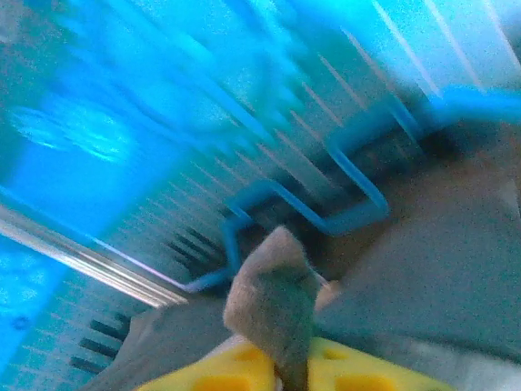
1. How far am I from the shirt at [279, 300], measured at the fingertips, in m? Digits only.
0.023
